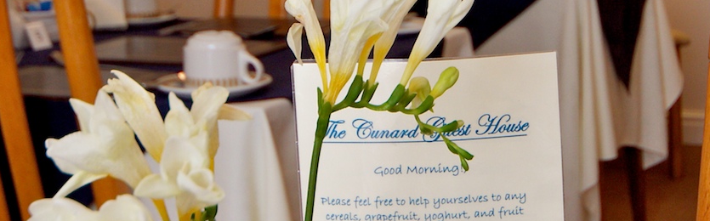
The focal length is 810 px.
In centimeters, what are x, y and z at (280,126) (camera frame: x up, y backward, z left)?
(-2, -96, 9)

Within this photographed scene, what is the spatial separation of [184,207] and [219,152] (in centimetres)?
62

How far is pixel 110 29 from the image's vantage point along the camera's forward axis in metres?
1.69

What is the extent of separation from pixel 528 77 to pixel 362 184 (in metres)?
0.12

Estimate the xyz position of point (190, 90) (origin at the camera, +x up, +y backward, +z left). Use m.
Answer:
(0.03, -1.02, 0.21)

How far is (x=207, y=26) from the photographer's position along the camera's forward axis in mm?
1726

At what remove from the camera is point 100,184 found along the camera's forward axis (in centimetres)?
102

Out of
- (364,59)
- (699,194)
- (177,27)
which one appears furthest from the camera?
(177,27)

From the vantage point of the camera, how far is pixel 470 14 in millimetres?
1770

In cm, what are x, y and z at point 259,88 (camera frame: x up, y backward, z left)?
(3, -106, 12)

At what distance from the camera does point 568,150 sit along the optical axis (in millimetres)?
1684

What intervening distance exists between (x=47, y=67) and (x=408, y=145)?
2.98ft

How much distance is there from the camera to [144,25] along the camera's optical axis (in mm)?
1753

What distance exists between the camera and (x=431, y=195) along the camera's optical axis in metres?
0.51

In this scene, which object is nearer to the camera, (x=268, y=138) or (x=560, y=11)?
(x=268, y=138)

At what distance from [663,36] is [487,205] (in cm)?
147

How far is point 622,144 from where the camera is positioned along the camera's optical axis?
192cm

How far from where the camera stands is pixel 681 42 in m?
2.53

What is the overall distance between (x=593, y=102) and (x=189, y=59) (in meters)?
0.92

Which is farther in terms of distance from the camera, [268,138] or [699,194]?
[268,138]

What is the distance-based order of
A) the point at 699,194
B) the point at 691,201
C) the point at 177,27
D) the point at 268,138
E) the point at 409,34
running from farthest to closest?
the point at 691,201 → the point at 177,27 → the point at 409,34 → the point at 268,138 → the point at 699,194

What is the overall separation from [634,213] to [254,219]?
1.45m

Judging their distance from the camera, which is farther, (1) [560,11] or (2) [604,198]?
(2) [604,198]
